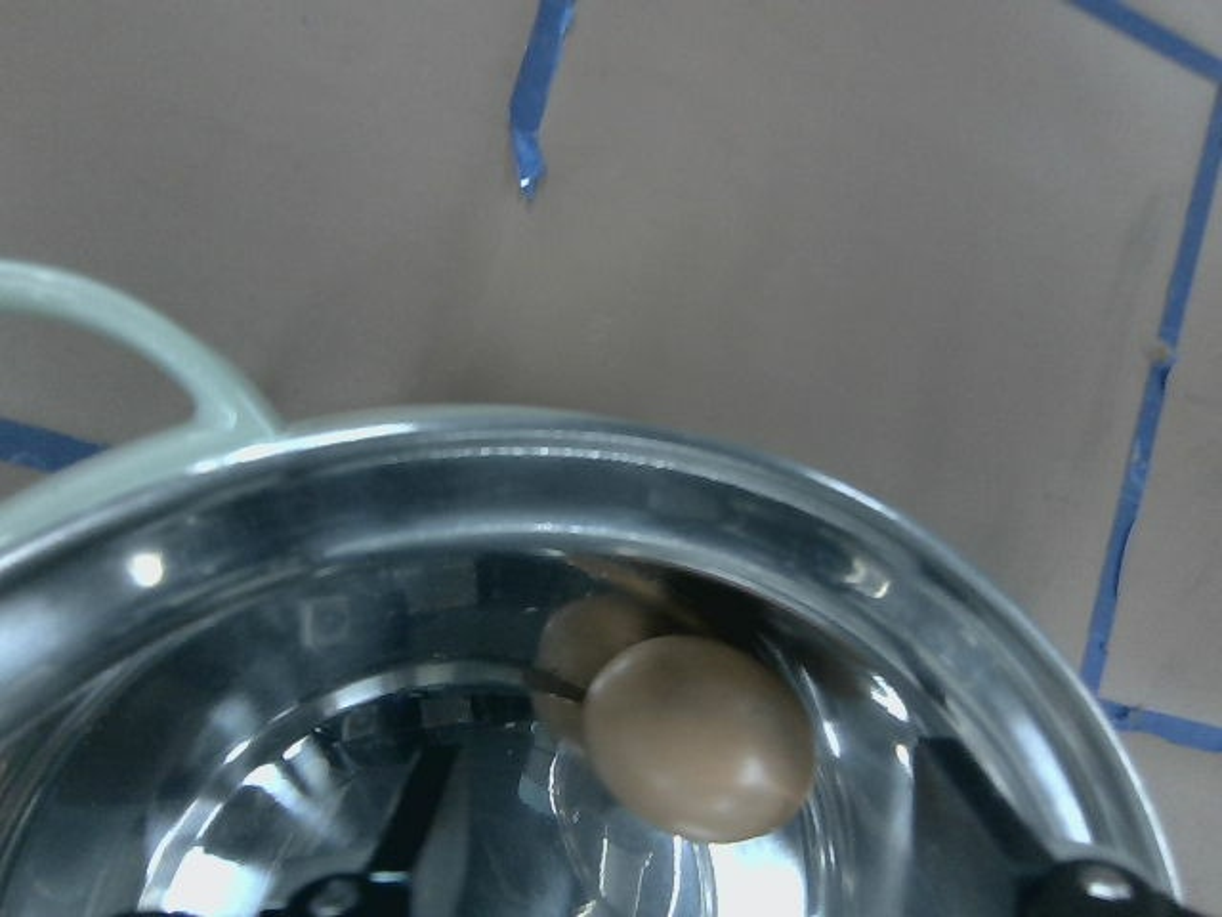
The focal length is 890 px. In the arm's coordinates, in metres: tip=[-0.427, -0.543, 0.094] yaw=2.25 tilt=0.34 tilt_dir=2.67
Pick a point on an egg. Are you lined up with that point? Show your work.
Egg: at (697, 736)
Spot straight below the gripper: (639, 740)
Gap right in the picture ~ 0.012 m
Gap up in the picture ~ 0.001 m
Picture right, in the arm's axes = (cos(yaw), sin(yaw)) = (cos(2.25), sin(2.25)) = (-0.628, 0.778)
Picture up, in the arm's axes = (-sin(yaw), cos(yaw)) = (-0.778, -0.628)
Move = gap right * picture right + gap up * picture up = 0.012 * (-0.628, 0.778) + 0.001 * (-0.778, -0.628) = (-0.008, 0.009) m
Goal = tip + move = (-0.427, -0.543) + (-0.008, 0.009) = (-0.435, -0.534) m
Distance to move = sqrt((-0.008)**2 + 0.009**2) = 0.012 m
Lined up (within 0.02 m)? 0.012 < 0.02, so yes
